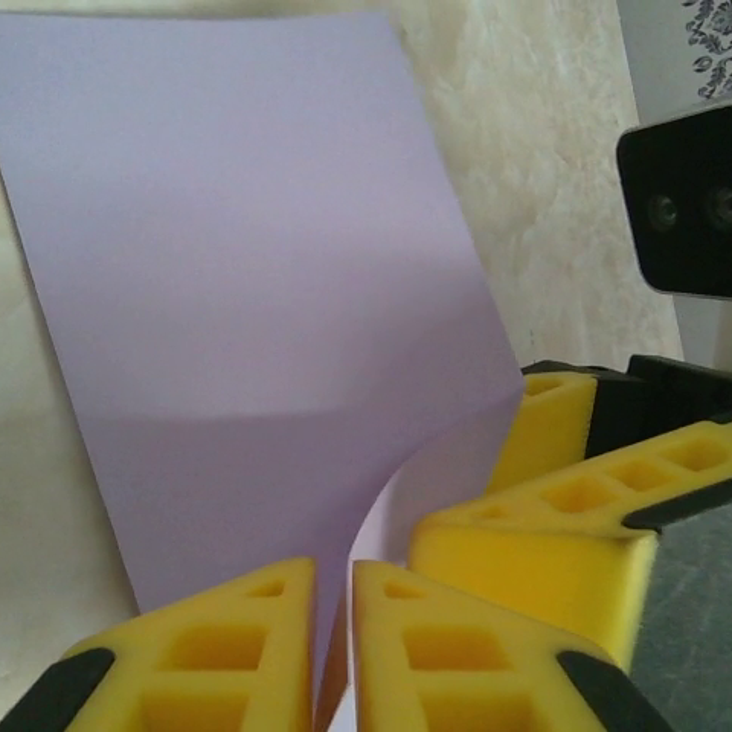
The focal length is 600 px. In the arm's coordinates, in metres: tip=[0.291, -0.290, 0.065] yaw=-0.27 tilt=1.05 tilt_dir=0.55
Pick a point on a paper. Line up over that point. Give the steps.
Paper: at (159, 160)
Where the gripper would land: (154, 570)
Gap right in the image ≈ -0.008 m
Gap up in the image ≈ 0.091 m
Image right, in the arm's axes = (cos(yaw), sin(yaw)) = (cos(-0.27), sin(-0.27)) = (0.964, -0.267)
Image up, in the arm's axes = (-sin(yaw), cos(yaw)) = (0.267, 0.964)
Move = gap right * image right + gap up * image up = -0.008 * (0.964, -0.267) + 0.091 * (0.267, 0.964) = (0.017, 0.090) m
Target = tip + move = (0.291, -0.290) + (0.017, 0.090) = (0.308, -0.200) m
Distance to move = sqrt(0.017^2 + 0.090^2) = 0.092 m
Lined up already (within 0.02 m)? 0.092 >= 0.02, so no
